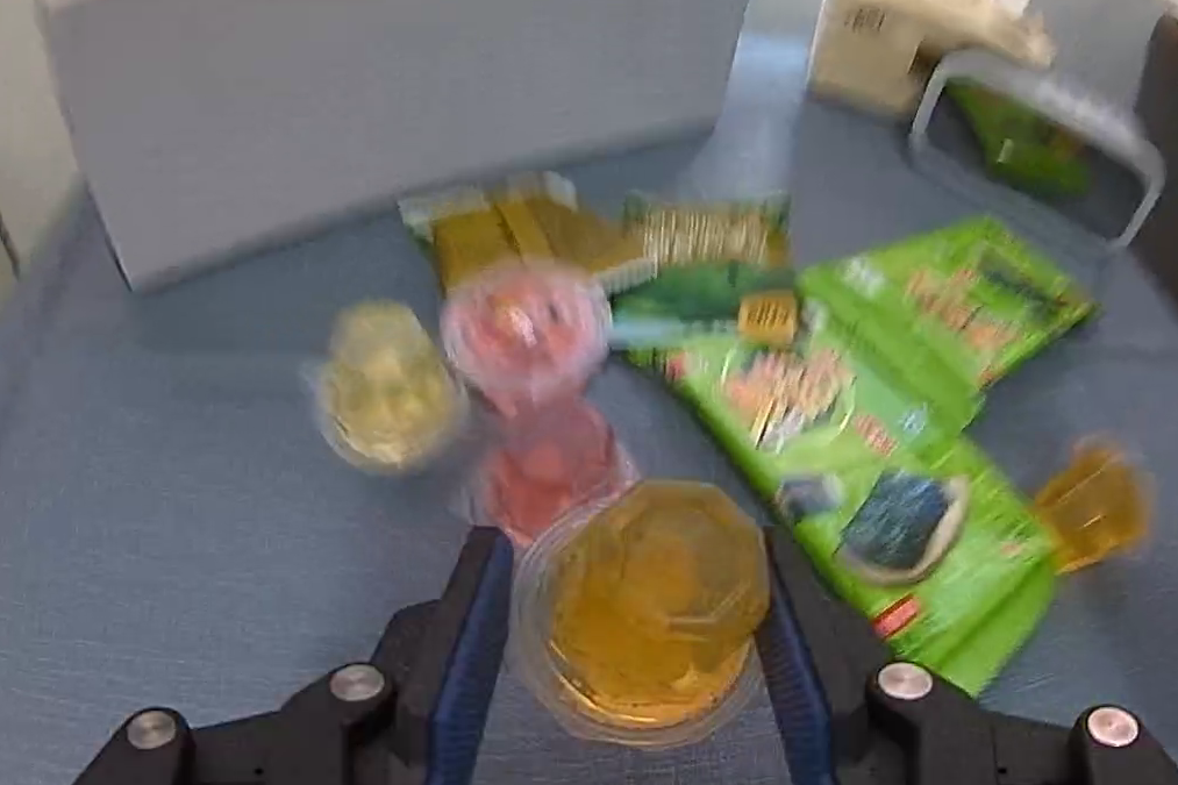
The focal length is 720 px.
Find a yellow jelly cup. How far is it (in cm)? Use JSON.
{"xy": [390, 390], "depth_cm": 18.8}
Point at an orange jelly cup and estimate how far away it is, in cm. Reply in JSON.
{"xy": [651, 622], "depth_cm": 9.6}
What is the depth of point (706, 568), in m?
0.10
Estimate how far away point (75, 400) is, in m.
0.18
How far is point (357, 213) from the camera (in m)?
0.26
